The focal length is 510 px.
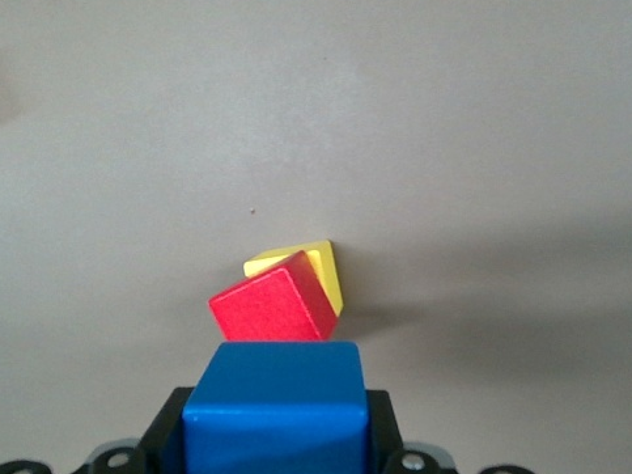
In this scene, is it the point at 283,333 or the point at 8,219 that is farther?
the point at 8,219

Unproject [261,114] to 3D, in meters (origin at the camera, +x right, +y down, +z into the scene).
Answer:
(-0.038, -0.084, 0.348)

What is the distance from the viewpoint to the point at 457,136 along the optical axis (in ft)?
1.081

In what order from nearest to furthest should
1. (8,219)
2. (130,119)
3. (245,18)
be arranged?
(245,18) < (130,119) < (8,219)

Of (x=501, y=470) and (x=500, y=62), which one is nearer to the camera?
(x=501, y=470)

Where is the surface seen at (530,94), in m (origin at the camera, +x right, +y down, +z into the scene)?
(0.136, -0.090, 0.319)

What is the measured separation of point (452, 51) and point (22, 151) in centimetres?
32.0

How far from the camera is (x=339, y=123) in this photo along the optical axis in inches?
13.41

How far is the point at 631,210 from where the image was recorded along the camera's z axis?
31.8cm

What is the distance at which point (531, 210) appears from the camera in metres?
0.327

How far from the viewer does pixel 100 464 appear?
0.376 feet

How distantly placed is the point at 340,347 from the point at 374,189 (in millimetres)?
191

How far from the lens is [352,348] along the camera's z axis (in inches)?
6.53

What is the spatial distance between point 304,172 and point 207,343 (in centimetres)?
14.6

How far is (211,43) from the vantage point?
0.348m

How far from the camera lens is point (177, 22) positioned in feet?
1.148

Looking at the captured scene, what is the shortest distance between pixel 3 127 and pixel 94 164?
0.080 m

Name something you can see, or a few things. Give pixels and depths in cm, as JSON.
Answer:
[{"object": "blue block", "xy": [275, 435], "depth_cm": 12.8}]
